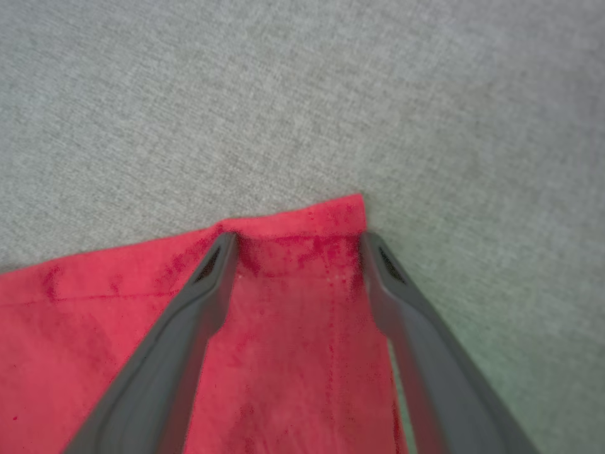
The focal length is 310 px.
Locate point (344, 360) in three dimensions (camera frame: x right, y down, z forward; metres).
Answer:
(0.015, 0.047, 0.107)

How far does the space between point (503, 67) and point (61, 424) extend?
212 mm

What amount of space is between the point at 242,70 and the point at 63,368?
0.133 metres

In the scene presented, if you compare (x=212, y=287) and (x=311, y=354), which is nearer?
(x=212, y=287)

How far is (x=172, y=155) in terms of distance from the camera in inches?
4.54

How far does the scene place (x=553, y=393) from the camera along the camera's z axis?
0.346 ft

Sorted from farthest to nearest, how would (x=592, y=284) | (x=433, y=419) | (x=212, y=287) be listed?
(x=592, y=284), (x=212, y=287), (x=433, y=419)

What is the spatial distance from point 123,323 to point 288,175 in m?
0.082

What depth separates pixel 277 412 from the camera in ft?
0.352

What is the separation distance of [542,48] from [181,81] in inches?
5.29

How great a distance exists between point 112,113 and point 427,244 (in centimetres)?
13.0

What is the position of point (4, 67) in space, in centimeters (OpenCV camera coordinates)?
(-13.0, -6.9, 12.2)

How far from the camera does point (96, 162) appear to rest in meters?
0.118

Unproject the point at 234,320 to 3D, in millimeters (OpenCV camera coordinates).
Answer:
(-25, 34, 110)

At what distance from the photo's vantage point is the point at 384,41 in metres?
0.112

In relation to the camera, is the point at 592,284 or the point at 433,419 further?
the point at 592,284

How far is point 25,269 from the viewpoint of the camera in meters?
0.115

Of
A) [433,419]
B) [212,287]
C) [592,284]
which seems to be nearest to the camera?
[433,419]

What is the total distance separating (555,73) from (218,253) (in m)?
0.135

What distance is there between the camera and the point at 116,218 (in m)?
0.117

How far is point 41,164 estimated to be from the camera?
12.0 cm

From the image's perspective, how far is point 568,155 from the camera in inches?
4.19

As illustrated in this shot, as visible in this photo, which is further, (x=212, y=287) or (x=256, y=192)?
(x=256, y=192)
